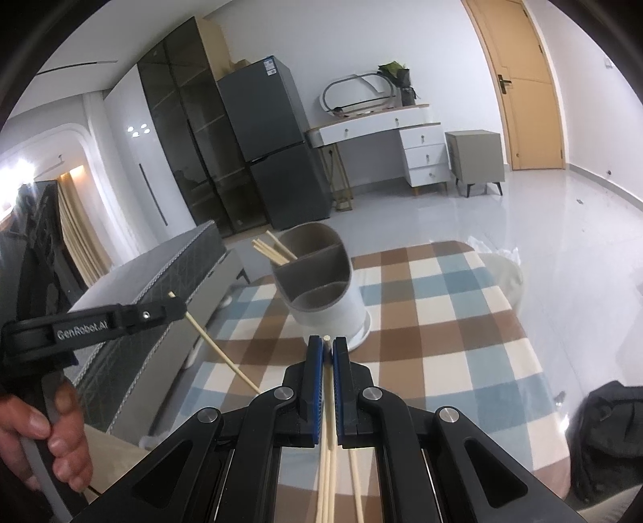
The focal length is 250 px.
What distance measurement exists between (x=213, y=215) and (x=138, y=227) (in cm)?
101.6

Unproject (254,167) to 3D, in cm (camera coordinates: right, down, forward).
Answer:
(-56.4, -87.0, 172.2)

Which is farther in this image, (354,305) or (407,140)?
(407,140)

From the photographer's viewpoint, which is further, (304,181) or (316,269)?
(304,181)

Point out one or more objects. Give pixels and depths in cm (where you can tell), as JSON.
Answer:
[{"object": "chopstick", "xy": [327, 402]}, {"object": "black bag", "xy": [606, 433]}, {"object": "fridge", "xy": [274, 137], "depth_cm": 157.8}]

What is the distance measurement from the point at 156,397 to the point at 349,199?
2.004 meters

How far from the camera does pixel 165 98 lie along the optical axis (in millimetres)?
1438

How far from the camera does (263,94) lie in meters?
1.382

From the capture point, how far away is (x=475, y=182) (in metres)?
1.466

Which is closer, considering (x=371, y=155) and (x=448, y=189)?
(x=448, y=189)

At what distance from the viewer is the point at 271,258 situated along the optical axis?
352mm

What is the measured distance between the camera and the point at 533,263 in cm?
82.5

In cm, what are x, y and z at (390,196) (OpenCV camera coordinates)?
(53.0, -70.9, 198.9)

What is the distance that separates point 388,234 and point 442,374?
1227mm

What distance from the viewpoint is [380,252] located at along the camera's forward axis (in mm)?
588

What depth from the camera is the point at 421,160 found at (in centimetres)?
163.1

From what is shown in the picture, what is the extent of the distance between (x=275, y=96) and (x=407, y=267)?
5.406 feet

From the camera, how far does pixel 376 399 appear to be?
0.070 m
